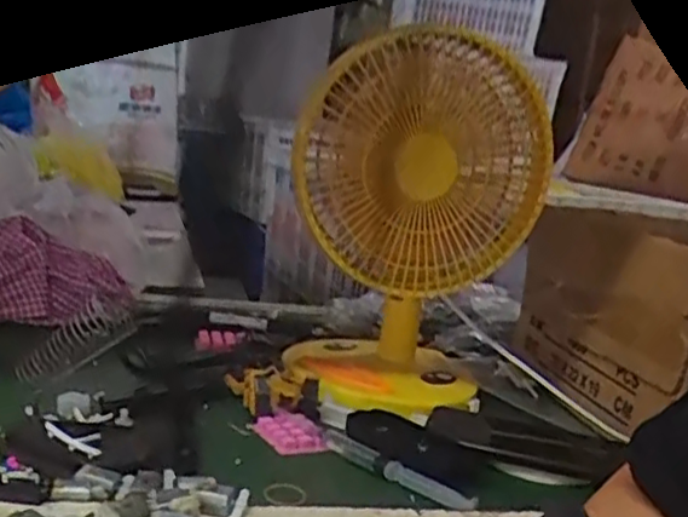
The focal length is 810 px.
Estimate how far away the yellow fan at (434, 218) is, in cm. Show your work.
Endpoints: (439, 23), (389, 412)
True size: about 36.0 cm
Apparent size = sqrt((439 - 389)^2 + (412 - 23)^2) = 392 px
Distance from the camera = focal length * true size / apparent size = 810 * 36.0 / 392 = 74.4 cm
